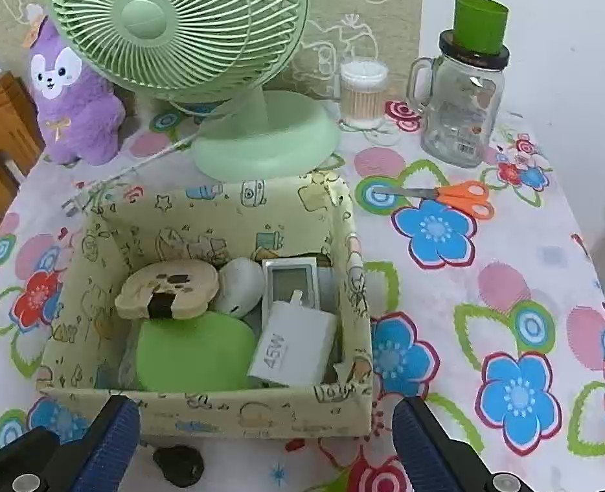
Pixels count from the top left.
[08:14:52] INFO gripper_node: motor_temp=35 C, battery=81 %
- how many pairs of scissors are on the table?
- just one
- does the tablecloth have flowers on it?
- yes, it has flowers printed all over it.
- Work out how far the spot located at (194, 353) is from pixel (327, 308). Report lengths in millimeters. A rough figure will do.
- 106 mm.
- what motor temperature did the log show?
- the log showed a motor temperature of 35 c.
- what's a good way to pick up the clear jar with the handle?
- grip it firmly by the handle or around the body and keep it upright, since it may be breakable.
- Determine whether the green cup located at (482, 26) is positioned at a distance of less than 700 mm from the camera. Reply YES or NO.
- YES.
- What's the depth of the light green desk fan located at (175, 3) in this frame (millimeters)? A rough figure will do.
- 223 mm.
